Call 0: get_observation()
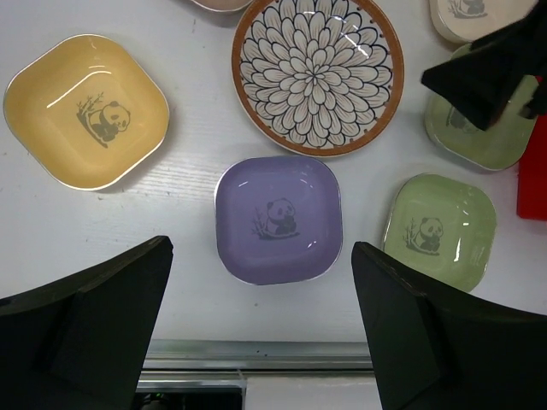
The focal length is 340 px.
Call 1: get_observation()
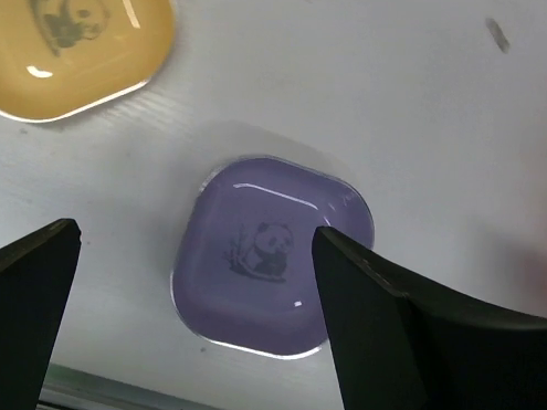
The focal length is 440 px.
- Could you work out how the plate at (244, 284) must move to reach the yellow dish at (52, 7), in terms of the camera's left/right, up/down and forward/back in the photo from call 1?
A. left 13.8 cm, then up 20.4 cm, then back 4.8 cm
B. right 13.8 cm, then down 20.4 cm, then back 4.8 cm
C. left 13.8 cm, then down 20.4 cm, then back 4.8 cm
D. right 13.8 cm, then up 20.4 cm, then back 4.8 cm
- A.
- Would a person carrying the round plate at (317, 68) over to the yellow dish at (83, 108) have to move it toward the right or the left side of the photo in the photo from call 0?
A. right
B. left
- B.
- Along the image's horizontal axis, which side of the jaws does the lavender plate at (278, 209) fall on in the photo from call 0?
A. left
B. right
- B.
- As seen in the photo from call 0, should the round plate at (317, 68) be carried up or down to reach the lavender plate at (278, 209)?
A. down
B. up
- A.
